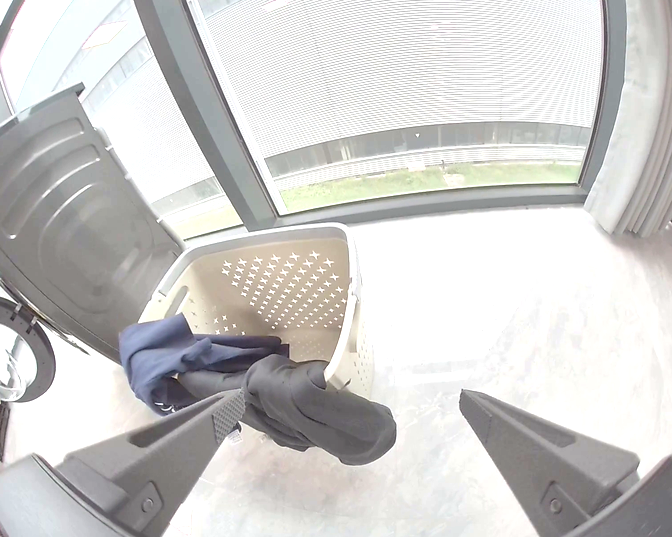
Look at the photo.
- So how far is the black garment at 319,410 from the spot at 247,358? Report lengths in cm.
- Just about 27.0 cm.
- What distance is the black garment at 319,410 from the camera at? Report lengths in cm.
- Estimated at 19.4 cm.
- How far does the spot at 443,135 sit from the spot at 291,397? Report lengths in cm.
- Roughly 91.5 cm.
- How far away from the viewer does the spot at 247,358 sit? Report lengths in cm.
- It's 41.1 cm away.
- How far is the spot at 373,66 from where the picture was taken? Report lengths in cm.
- Roughly 58.4 cm from the viewpoint.
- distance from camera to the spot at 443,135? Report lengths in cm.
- Roughly 72.5 cm from the viewpoint.
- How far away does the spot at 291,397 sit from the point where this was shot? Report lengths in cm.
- Maybe 18.8 cm.
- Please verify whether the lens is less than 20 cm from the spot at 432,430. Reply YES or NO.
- NO.
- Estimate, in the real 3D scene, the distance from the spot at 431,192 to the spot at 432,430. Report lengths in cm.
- Approximately 84.3 cm.
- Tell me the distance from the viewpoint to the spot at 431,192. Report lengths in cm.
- 88.7 cm, roughly.
